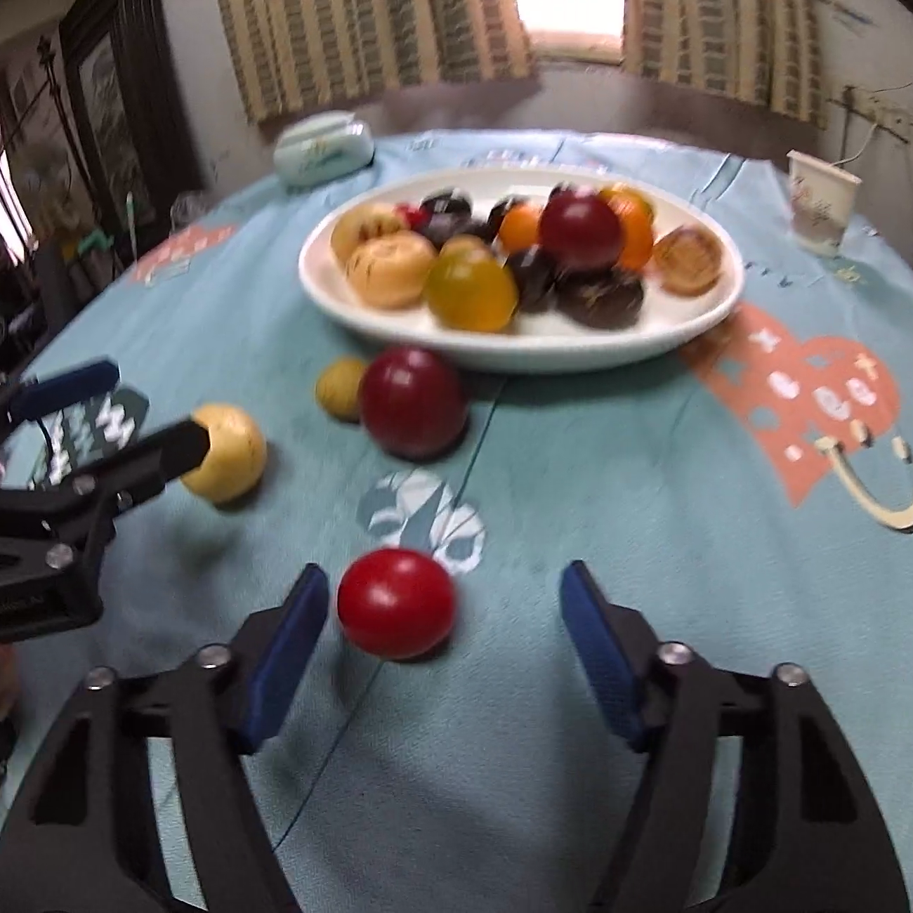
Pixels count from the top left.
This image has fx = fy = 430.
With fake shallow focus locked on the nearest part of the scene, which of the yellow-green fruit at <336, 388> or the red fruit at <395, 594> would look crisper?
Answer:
The red fruit.
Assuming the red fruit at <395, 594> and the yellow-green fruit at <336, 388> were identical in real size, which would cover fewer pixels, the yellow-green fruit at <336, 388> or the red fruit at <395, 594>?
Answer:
The yellow-green fruit.
